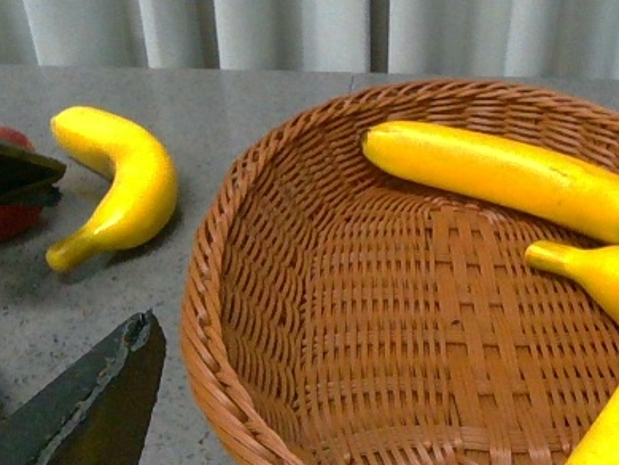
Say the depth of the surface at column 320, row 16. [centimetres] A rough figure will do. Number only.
62
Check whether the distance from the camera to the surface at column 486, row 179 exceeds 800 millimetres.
no
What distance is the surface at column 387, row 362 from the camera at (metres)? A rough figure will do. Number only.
0.29
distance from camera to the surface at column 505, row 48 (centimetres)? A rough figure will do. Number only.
62
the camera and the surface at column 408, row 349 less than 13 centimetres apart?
no
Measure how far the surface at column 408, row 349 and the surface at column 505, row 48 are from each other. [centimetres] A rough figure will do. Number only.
43
